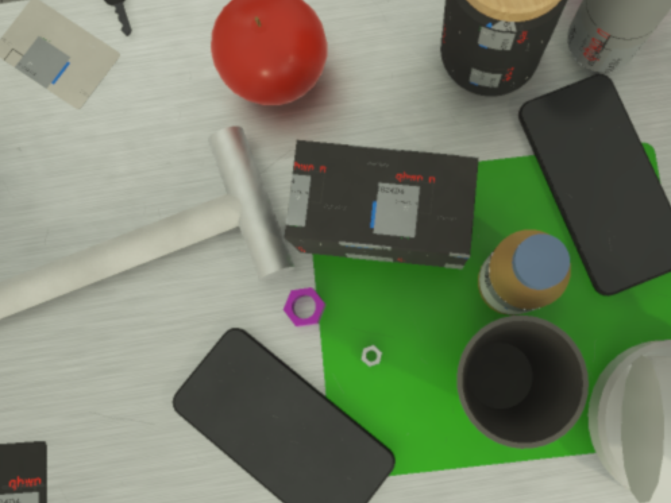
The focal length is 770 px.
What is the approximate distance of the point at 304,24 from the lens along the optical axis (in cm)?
52.0

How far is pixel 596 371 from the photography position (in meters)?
0.54

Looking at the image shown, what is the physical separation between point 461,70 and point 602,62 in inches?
4.10

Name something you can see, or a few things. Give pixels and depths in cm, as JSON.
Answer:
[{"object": "bottle", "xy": [524, 273], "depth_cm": 42.0}, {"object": "nut", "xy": [293, 301], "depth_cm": 55.1}, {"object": "key", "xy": [116, 2], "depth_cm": 60.1}, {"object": "phone", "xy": [284, 433], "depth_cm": 54.3}]

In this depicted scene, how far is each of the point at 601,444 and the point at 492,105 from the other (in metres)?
0.25

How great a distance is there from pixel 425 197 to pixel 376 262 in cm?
8.9

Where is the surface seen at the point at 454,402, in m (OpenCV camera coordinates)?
(0.084, 0.106, 0.543)

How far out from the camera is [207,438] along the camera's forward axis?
549 millimetres

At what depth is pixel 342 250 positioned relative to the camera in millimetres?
523

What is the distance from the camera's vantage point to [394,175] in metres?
0.49

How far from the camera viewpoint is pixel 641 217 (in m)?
0.54

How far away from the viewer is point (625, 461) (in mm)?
466

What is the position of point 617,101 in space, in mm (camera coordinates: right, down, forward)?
(206, -110, 551)

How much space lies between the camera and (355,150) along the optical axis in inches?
19.47

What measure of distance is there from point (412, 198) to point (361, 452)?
0.18 m
